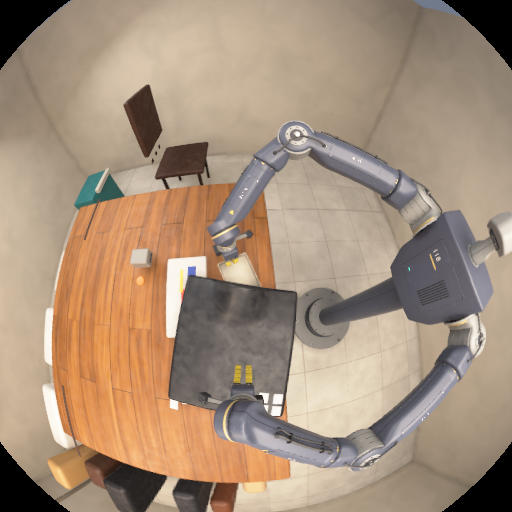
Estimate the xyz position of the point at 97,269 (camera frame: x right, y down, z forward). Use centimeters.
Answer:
(-92.5, 7.9, 84.2)

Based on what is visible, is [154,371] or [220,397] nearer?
[220,397]

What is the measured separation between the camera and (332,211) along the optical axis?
2.01 metres

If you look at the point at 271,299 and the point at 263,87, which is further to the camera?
the point at 263,87

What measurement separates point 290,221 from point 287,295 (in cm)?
124.9

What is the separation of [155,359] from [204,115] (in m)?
2.34

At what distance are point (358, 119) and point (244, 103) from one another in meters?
1.46

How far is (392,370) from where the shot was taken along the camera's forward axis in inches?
51.69

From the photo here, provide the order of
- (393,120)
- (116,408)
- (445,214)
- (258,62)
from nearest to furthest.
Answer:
(445,214) → (116,408) → (258,62) → (393,120)

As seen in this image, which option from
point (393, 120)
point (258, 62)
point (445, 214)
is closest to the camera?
point (445, 214)

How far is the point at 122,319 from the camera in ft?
2.46

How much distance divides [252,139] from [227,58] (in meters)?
1.12

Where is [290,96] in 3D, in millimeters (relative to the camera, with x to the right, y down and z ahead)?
(384, -1774, 1576)

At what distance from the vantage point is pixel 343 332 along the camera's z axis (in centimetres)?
144.4

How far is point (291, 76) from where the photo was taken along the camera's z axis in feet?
4.40

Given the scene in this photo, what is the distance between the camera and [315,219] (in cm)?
195.0

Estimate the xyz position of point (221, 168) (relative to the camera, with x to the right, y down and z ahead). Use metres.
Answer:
(-0.436, -1.107, 2.213)

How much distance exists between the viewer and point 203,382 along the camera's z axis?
0.63 metres

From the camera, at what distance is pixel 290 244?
181.3 centimetres

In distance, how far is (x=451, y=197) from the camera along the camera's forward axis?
1.00 m

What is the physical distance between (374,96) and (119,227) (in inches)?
114.67

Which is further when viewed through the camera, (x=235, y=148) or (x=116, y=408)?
(x=235, y=148)

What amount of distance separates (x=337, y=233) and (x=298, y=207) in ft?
1.67
